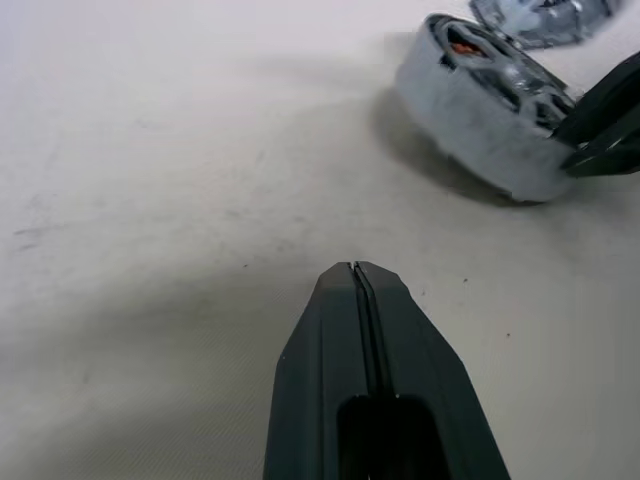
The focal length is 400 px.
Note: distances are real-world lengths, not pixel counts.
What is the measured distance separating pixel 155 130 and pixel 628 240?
197 millimetres

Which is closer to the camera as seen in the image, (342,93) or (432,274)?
(432,274)

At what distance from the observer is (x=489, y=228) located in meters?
0.146

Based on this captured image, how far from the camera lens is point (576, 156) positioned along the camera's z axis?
129mm

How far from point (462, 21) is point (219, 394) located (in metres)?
0.171

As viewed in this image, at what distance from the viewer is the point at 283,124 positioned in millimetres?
180

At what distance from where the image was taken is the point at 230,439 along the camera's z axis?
0.298 feet

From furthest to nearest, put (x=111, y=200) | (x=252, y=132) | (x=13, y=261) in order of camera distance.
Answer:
(x=252, y=132), (x=111, y=200), (x=13, y=261)

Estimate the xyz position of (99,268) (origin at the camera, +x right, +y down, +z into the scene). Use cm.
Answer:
(-6.8, 0.9, 12.0)

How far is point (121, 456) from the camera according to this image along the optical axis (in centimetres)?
8.8

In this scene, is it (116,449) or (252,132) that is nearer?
(116,449)

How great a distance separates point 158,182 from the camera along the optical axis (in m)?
0.149

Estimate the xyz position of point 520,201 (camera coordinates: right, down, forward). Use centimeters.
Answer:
(8.1, -1.6, 15.8)

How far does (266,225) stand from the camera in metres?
0.138

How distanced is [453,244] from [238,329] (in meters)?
0.079

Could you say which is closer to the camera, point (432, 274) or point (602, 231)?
point (432, 274)

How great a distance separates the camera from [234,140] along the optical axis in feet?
0.556

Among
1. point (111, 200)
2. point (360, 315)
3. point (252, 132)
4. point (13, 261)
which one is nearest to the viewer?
point (360, 315)

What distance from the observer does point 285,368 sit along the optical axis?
0.068 metres

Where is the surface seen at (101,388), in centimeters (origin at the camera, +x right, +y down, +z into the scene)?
(-5.4, 3.7, 9.7)

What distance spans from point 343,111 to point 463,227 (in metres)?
0.084

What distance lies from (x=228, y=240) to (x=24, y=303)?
6.1 cm

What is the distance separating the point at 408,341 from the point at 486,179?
10.2cm
